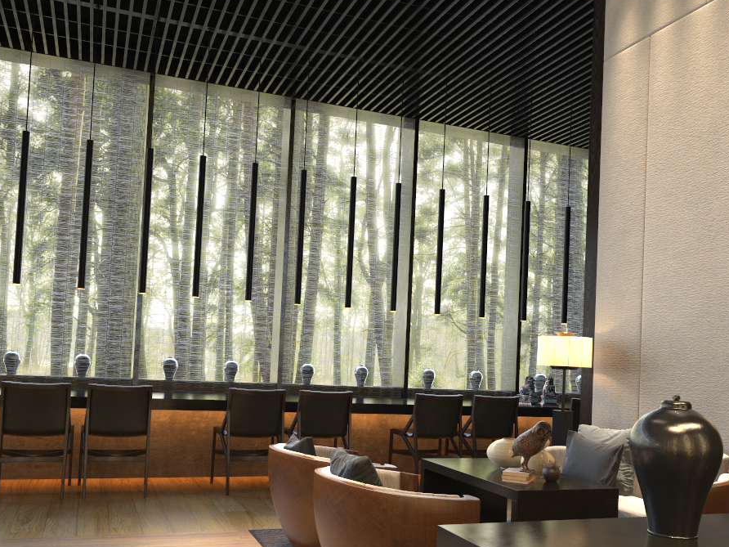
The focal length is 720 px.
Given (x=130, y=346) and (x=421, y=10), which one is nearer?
(x=421, y=10)

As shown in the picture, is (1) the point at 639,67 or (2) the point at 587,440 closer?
(2) the point at 587,440

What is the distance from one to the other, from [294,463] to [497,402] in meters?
3.22

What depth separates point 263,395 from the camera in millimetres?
5653

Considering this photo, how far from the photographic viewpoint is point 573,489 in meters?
3.38

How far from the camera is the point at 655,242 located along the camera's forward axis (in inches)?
190

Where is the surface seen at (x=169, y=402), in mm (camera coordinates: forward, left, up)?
(5866, 1601, -1060)

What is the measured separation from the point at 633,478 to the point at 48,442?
448cm

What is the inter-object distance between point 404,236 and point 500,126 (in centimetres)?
179

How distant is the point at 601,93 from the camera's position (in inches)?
217

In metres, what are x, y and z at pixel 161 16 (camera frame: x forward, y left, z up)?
(6.51, 1.78, 2.23)

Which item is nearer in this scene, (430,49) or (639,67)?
(639,67)

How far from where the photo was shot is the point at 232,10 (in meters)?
6.37

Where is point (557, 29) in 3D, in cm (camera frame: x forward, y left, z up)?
(632, -163, 206)

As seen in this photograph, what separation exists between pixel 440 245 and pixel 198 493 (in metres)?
3.38

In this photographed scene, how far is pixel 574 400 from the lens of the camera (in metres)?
6.74

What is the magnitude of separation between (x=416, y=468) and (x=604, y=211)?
8.46 feet

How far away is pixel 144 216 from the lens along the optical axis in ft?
20.7

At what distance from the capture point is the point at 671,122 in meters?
4.80

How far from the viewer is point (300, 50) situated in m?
7.01

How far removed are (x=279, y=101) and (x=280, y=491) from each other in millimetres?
5532

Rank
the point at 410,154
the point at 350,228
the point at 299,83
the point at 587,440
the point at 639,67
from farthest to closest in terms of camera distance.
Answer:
the point at 410,154, the point at 299,83, the point at 350,228, the point at 639,67, the point at 587,440

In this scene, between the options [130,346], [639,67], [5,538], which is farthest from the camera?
[130,346]
